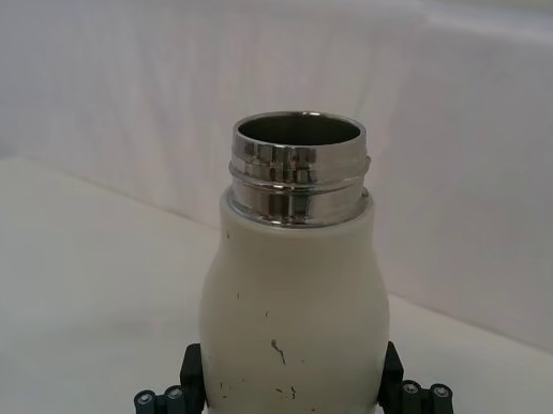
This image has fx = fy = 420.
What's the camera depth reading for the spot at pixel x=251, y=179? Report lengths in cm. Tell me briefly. It's roughly 11.7 cm from the lens.
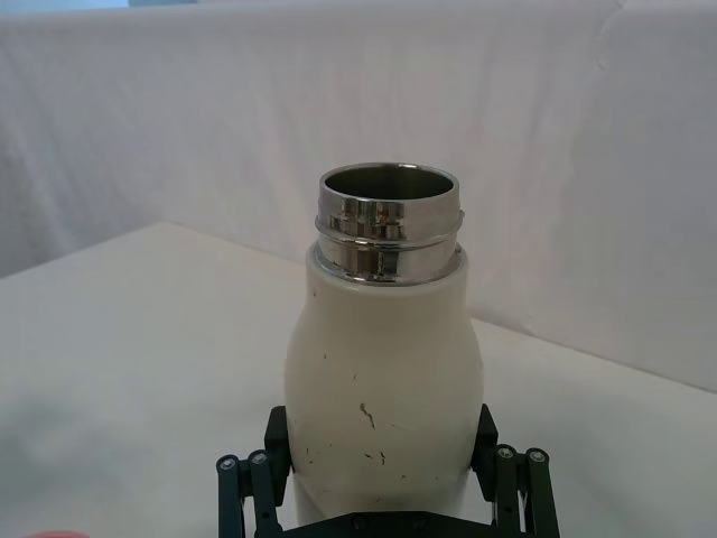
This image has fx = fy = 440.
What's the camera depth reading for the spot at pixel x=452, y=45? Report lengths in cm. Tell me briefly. It's roughly 35.9 cm from the lens.
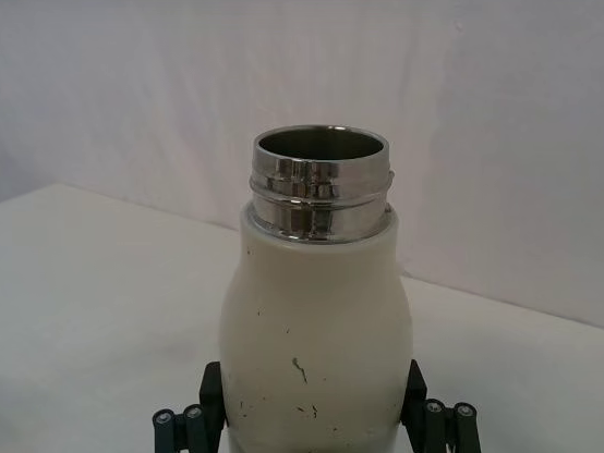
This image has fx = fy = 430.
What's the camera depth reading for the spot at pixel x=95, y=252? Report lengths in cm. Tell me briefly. It's roughly 51.5 cm from the lens.
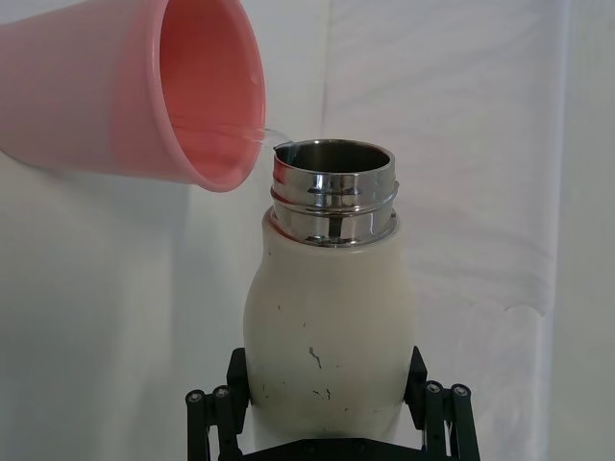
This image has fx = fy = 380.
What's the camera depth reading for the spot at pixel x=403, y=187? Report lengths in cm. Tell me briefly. It's roughly 48.8 cm from the lens.
